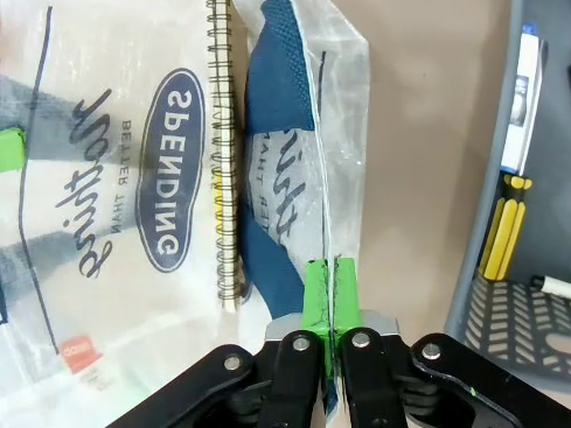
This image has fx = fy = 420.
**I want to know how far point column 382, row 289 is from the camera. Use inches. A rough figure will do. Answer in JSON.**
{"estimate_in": 13}

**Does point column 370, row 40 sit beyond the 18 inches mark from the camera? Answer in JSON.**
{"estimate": false}

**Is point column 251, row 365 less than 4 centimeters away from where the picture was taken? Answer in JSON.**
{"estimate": false}

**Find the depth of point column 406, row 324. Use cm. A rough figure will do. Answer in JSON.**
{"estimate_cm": 34}

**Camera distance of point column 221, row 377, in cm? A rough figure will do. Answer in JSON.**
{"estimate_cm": 9}

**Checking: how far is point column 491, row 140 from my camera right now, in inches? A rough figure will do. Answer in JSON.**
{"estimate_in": 11}

